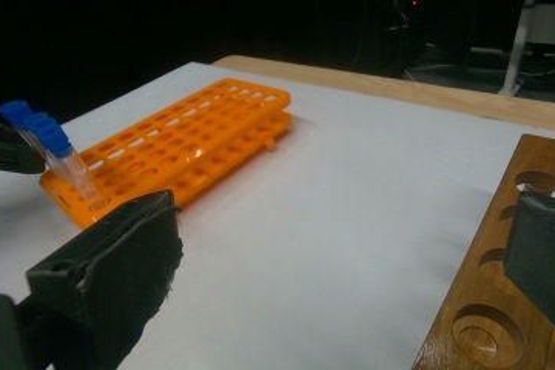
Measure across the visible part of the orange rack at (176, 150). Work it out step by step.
Real size ≈ 23.6 cm
Edges: (68, 213), (289, 96)
Size in pixels = √((289 - 68)² + (213 - 96)²) = 250 px
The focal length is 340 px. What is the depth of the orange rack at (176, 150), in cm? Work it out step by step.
Distance = focal length × real size / size in pixels = 340 × 23.6 / 250 = 32.1 cm
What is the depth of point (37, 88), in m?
0.896
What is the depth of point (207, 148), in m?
0.318
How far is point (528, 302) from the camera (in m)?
0.121
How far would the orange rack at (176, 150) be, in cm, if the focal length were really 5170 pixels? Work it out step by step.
Distance = focal length × real size / size in pixels = 5170 × 23.6 / 250 = 488.0 cm
